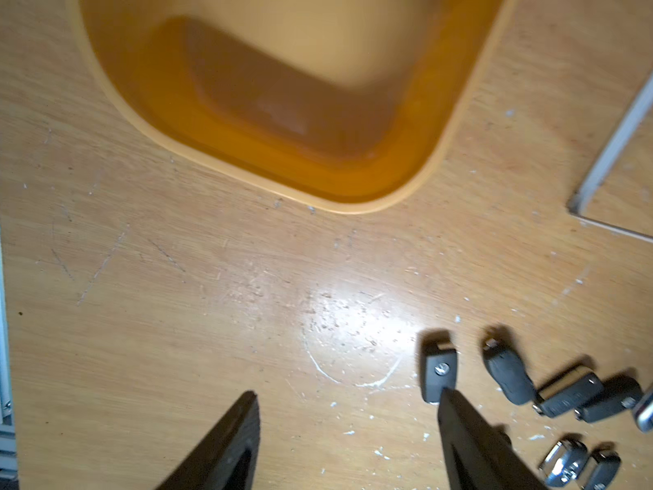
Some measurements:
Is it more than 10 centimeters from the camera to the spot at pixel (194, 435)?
Yes
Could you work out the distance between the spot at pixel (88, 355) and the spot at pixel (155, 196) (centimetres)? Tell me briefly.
Close to 15.9 centimeters.
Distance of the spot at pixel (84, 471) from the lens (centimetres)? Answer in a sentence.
Its depth is about 31.2 centimeters.
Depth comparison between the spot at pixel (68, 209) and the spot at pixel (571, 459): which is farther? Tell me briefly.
the spot at pixel (571, 459)
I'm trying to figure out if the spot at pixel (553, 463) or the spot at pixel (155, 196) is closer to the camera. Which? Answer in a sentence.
That would be the spot at pixel (155, 196).
